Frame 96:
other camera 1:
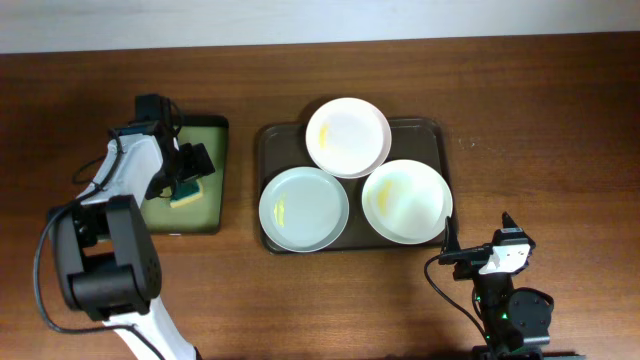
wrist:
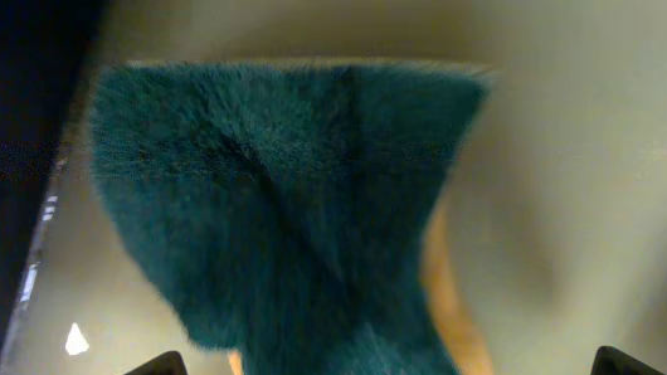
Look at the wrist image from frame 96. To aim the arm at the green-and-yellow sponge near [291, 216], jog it 23mm left and 32mm up.
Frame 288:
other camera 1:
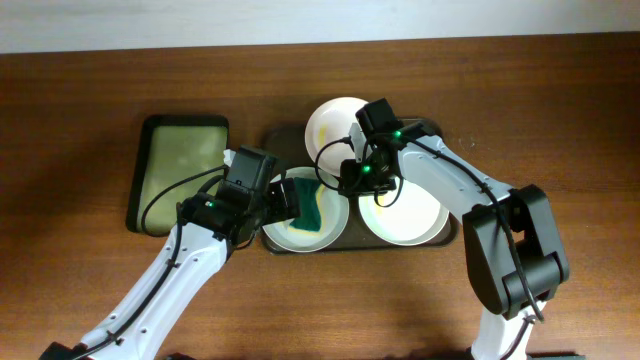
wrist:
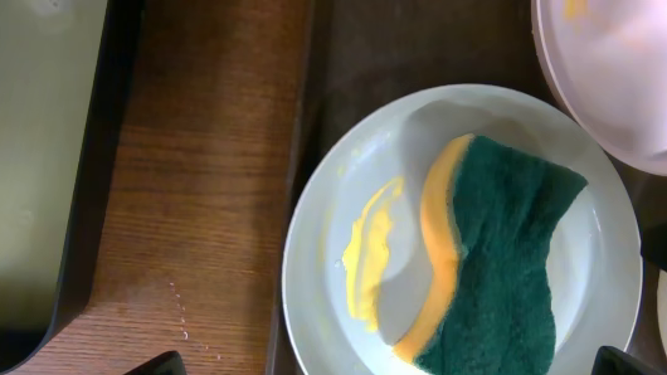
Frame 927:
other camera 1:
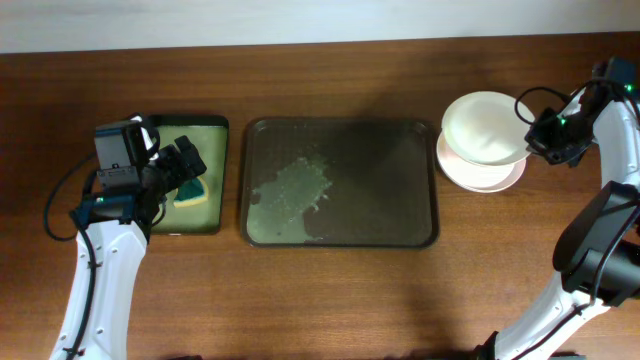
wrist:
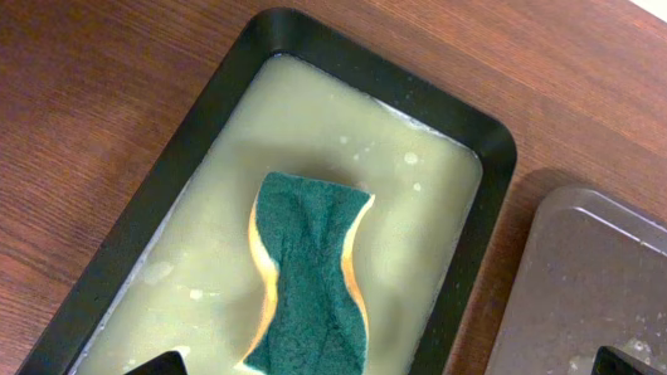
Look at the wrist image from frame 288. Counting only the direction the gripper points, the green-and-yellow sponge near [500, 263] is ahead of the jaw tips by 87mm.
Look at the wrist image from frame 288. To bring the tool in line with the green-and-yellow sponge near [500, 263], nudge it right.
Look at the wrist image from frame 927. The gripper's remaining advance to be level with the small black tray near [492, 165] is 211mm.
